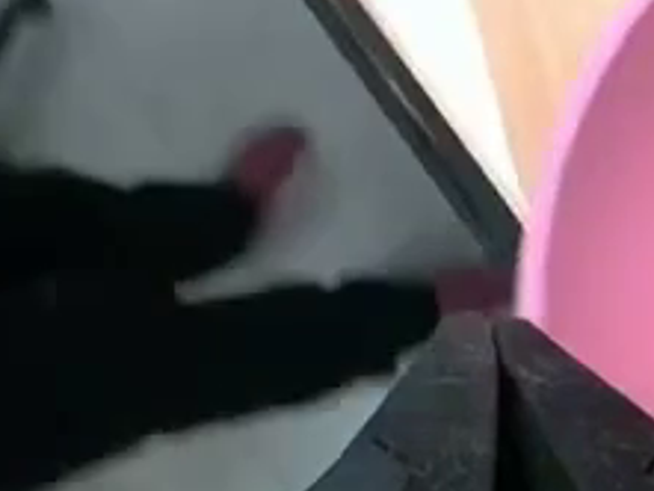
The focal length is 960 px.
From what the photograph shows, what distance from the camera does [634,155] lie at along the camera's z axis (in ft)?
0.49

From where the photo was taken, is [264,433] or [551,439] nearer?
[551,439]

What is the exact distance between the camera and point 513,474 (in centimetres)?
8.3

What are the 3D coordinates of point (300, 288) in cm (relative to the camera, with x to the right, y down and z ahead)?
(-2.9, 5.0, 116.4)

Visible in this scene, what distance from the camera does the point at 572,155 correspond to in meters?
0.13

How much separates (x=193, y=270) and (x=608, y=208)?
1140 mm

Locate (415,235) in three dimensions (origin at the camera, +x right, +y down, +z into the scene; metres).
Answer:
(0.128, -0.016, 1.354)

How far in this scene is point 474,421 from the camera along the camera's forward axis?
0.08 metres

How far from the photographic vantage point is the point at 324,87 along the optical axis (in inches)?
54.90

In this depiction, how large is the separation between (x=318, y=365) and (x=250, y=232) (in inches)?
13.16

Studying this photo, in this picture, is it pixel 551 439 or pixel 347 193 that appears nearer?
pixel 551 439

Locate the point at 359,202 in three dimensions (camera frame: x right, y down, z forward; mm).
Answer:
(50, -64, 1390)

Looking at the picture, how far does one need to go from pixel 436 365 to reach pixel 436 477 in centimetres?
2.2

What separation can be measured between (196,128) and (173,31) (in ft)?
0.52

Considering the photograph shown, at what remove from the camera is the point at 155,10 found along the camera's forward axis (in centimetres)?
151.8

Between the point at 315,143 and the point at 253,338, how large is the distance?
457 mm

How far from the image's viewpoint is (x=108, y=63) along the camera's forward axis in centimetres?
157.3

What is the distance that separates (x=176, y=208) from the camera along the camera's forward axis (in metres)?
1.22

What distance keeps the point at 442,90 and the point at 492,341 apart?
1.139 ft

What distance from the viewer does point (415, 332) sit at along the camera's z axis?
1.33 metres
